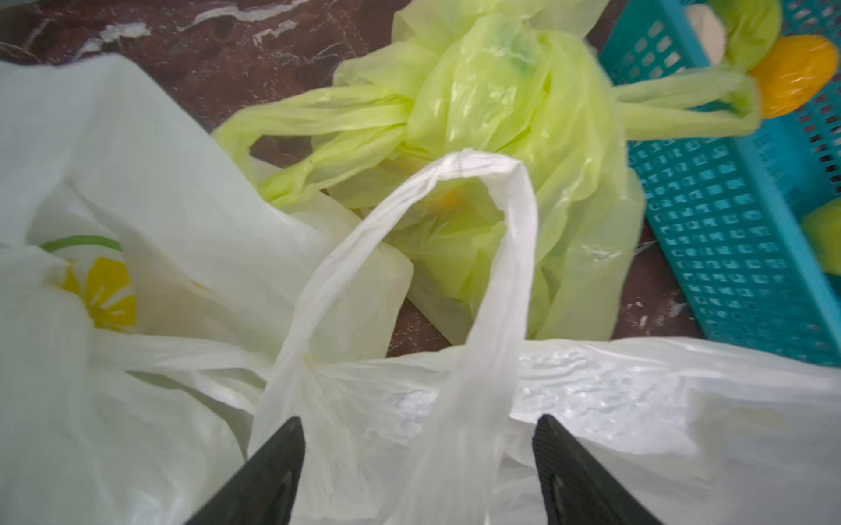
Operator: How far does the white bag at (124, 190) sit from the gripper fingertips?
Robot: ~127 millimeters
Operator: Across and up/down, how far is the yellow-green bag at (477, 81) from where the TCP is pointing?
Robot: right 22 millimeters, up 95 millimeters
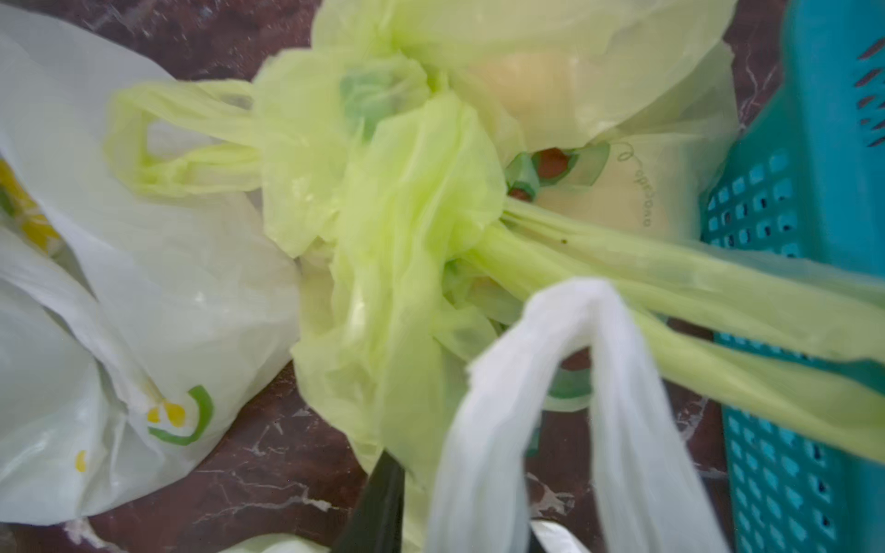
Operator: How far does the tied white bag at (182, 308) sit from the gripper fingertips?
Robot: ~113 millimeters
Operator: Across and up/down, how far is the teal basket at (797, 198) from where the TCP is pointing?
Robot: right 109 millimeters, up 64 millimeters
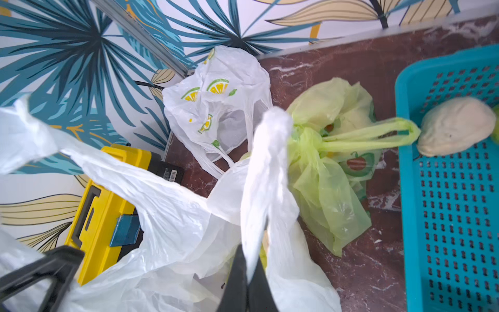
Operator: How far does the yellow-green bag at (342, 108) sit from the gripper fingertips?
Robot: ~291 millimeters
